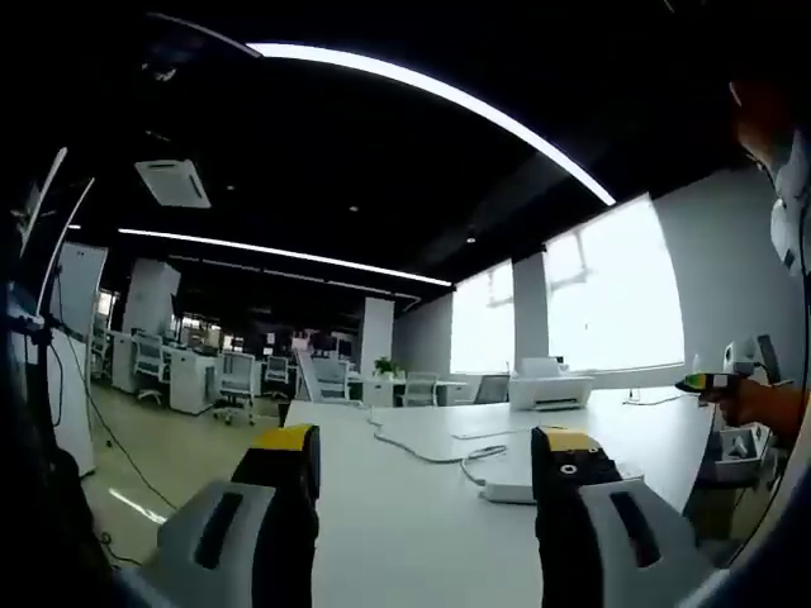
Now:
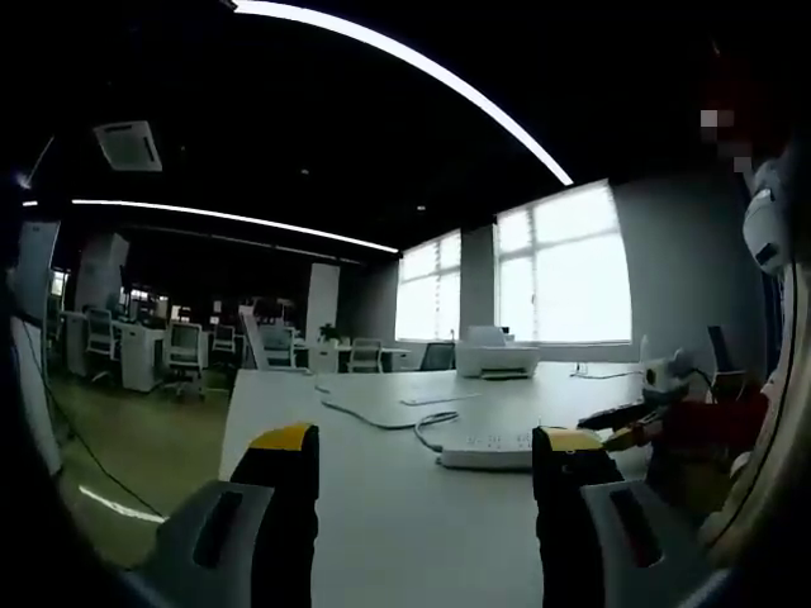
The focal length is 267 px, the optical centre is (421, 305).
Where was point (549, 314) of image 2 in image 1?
[601, 340]
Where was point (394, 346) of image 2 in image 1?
[449, 379]
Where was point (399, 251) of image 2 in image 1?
[452, 284]
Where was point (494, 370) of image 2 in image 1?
[548, 401]
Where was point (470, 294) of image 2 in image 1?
[525, 325]
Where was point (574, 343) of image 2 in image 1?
[629, 369]
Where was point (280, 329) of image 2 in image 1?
[334, 362]
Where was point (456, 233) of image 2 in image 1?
[508, 264]
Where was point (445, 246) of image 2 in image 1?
[497, 277]
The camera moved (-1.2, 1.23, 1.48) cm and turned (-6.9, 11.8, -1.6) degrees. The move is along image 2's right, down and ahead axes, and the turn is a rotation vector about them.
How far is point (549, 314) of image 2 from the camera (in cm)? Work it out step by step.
Same point in image 1: (601, 340)
Lens distortion: too large to triangulate
Depth ≈ 278.3 cm
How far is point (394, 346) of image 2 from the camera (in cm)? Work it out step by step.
Same point in image 1: (449, 379)
Lens distortion: small
With the camera's turn undone = (449, 379) rotated by (6.9, -11.8, 1.6) degrees = (392, 345)
Shift in x = 392 - 394 = -2 px, too small to triangulate
Depth ≈ 511.5 cm
